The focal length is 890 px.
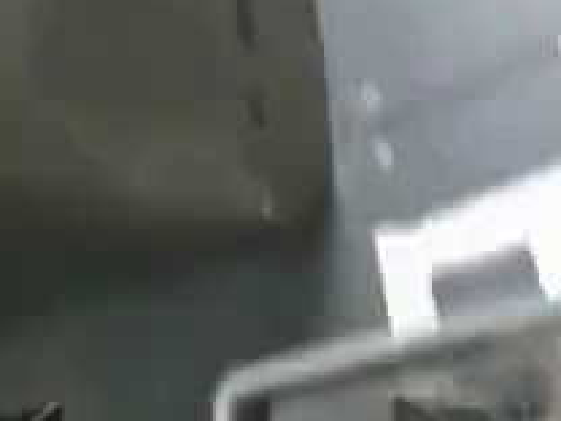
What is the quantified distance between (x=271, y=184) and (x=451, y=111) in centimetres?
15.7

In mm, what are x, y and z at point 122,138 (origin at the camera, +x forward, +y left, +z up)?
(583, 106, 47)

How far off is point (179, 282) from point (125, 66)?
34.5 cm

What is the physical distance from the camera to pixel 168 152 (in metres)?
0.620

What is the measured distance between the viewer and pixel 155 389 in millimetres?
894

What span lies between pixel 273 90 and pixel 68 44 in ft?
0.741

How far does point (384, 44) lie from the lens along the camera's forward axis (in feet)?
2.570

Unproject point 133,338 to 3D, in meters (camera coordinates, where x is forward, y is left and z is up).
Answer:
(0.926, 0.157, -0.135)

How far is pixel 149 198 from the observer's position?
0.615 m

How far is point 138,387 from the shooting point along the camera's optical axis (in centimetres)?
90.7

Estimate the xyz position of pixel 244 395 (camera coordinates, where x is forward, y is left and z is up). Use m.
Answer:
(0.498, 0.022, -0.103)

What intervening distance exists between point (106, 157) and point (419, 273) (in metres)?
0.285

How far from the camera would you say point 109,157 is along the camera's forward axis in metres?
0.573

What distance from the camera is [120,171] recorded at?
58.6 centimetres

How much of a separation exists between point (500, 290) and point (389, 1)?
0.888 feet

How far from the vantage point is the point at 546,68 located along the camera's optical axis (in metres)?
0.690

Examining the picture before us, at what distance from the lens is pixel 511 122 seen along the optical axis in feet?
2.299

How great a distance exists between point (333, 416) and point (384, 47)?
0.385m
